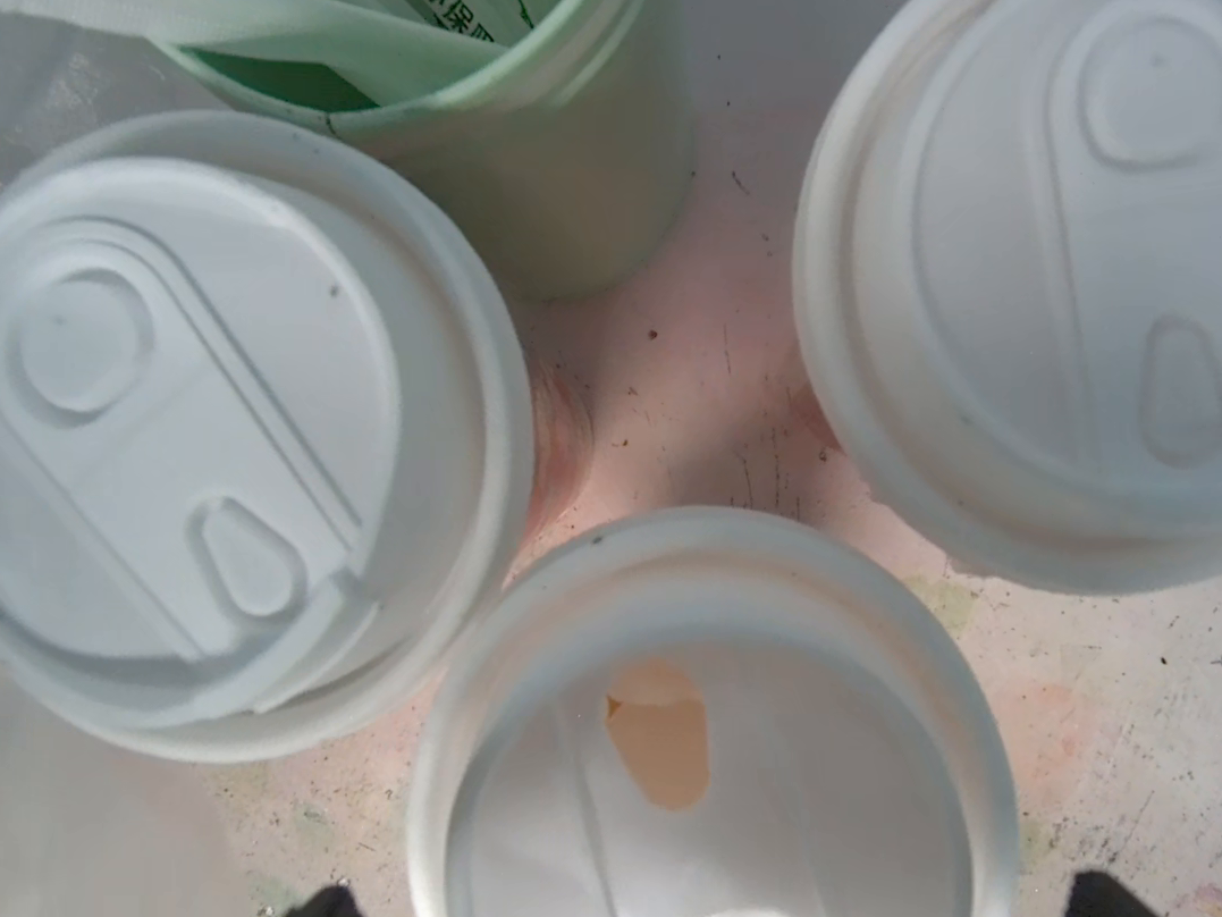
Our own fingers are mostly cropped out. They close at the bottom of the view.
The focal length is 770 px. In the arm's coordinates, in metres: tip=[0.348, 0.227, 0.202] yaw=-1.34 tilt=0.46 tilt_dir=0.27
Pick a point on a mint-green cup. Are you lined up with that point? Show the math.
Mint-green cup: at (551, 145)
Going straight down, the gripper lands at: (700, 891)
Gap right in the picture ≈ -0.032 m
Gap up in the picture ≈ 0.112 m
Picture right, in the arm's axes = (cos(yaw), sin(yaw)) = (cos(-1.34), sin(-1.34)) = (0.229, -0.973)
Picture up, in the arm's axes = (-sin(yaw), cos(yaw)) = (0.973, 0.229)
Move = gap right * picture right + gap up * picture up = -0.032 * (0.229, -0.973) + 0.112 * (0.973, 0.229) = (0.102, 0.057) m
New position = tip + move = (0.348, 0.227) + (0.102, 0.057) = (0.450, 0.284) m
Distance to move = sqrt(0.102^2 + 0.057^2) = 0.117 m
Lined up (within 0.02 m)? 0.117 >= 0.02, so no
